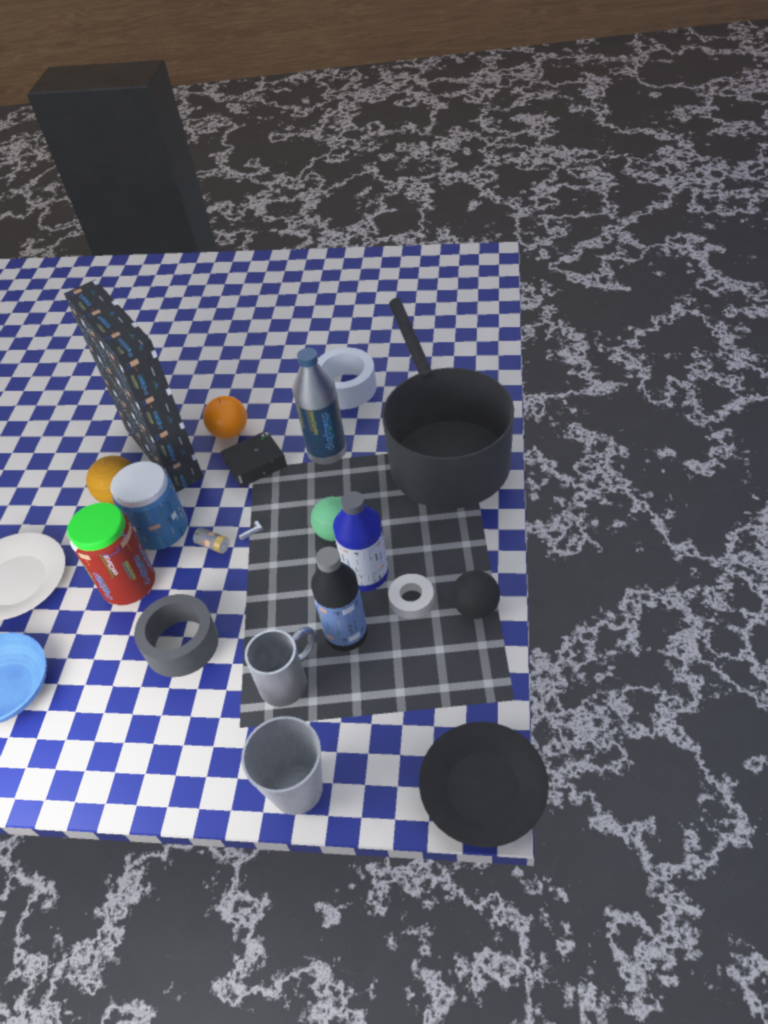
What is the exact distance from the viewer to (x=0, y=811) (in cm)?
105.2

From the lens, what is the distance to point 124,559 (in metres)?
1.169

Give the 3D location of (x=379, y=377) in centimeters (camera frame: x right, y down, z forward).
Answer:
(-0.8, -24.2, 151.1)

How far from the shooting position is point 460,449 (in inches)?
53.99

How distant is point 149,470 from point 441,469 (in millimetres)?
433

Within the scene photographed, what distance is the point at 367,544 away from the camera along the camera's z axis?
1.134 m

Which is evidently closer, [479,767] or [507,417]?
[479,767]

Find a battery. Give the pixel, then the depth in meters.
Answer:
[211, 540], 1.271 meters

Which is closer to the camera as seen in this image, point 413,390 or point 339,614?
point 339,614

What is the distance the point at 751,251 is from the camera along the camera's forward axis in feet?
8.786

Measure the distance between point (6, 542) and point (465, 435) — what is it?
2.467 feet

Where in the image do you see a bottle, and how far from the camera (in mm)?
[318,410], 1292 mm

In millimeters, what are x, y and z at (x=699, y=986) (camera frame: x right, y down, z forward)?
(525, 789, 1398)

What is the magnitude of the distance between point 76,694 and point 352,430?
0.604m

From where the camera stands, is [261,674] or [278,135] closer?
[261,674]

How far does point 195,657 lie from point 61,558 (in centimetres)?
30.9

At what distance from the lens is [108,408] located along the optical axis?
152.7 centimetres

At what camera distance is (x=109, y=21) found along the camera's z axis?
3.691 m

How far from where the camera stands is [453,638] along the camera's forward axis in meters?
1.150
